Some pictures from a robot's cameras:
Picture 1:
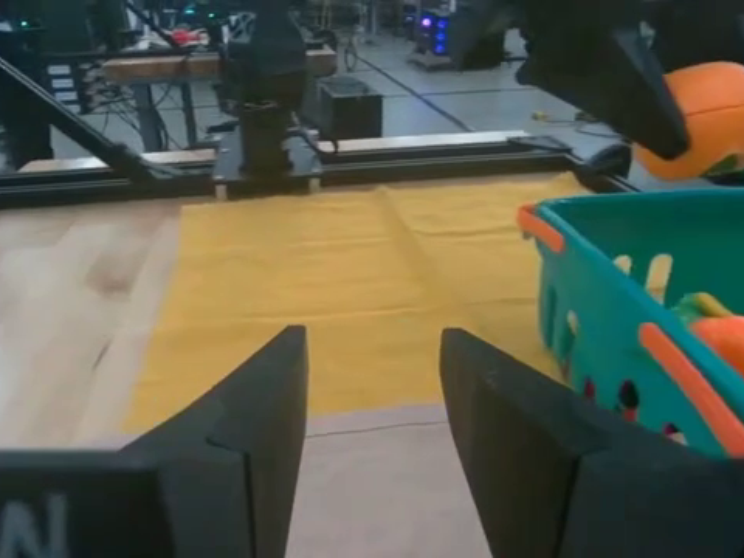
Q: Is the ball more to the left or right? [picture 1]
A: right
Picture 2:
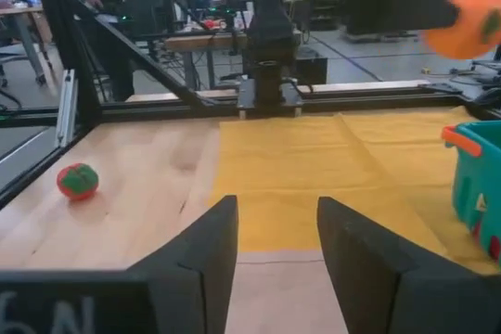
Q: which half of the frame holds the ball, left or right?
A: left
